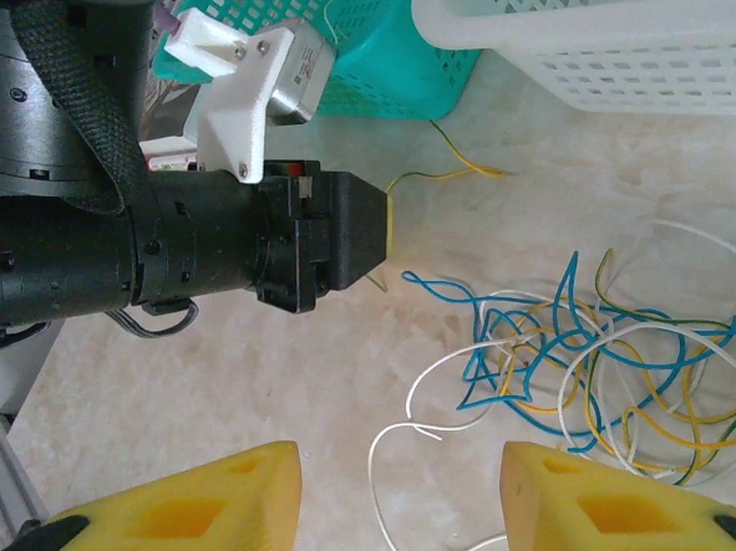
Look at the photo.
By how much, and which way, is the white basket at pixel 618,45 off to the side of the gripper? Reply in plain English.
Laterally, the white basket at pixel 618,45 lies away from the gripper tips by 6.8 cm right.
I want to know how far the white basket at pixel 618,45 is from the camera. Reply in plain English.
In camera coordinates, the white basket at pixel 618,45 has a depth of 15.1 cm.
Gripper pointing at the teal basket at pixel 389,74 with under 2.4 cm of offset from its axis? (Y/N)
N.
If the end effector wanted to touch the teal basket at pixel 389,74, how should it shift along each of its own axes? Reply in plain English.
Measured from the fingertips in the end effector's frame, the teal basket at pixel 389,74 lies 0.5 cm left, 5.9 cm up and 21.4 cm forward.
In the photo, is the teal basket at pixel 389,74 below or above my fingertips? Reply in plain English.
In the photo, the teal basket at pixel 389,74 is above the fingertips.
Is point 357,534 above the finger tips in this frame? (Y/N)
N.
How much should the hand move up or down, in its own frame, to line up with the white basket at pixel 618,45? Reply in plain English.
According to the wrist camera, the white basket at pixel 618,45 sits relative to the claw's center line at 7.3 cm up.
